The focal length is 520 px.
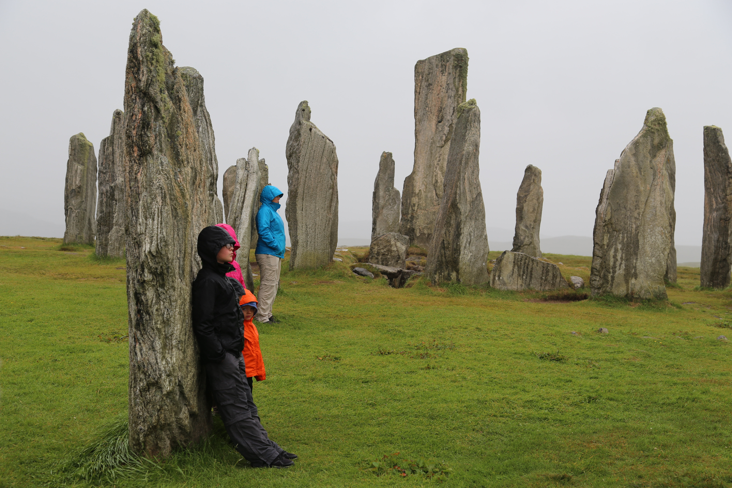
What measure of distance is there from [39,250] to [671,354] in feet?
66.4

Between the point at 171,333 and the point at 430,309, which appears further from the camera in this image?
the point at 430,309

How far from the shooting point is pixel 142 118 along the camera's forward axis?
4082 millimetres

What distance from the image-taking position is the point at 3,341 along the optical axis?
706cm

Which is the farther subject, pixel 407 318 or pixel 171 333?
pixel 407 318

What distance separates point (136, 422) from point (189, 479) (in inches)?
24.4

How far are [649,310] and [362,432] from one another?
9.31 m

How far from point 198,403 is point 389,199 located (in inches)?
789

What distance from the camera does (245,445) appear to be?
13.8ft

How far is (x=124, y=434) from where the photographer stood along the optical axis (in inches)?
167

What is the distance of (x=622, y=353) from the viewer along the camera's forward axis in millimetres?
7941

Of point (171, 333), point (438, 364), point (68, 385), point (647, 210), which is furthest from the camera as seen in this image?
point (647, 210)

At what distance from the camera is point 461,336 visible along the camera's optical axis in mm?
8805

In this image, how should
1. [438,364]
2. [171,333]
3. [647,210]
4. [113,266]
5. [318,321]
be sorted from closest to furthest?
[171,333] → [438,364] → [318,321] → [647,210] → [113,266]

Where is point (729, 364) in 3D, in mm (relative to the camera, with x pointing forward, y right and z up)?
(7410, 5192, -1725)

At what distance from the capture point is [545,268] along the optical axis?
1386cm

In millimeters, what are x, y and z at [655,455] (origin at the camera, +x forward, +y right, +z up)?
(4426, 2471, -1807)

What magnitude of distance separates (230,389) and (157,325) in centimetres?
81

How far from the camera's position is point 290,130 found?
51.1ft

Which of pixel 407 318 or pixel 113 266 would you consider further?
pixel 113 266

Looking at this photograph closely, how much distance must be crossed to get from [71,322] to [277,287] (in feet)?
10.9

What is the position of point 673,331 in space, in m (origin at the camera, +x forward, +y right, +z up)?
(9.51, 5.63, -1.60)

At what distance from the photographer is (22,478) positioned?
12.6ft
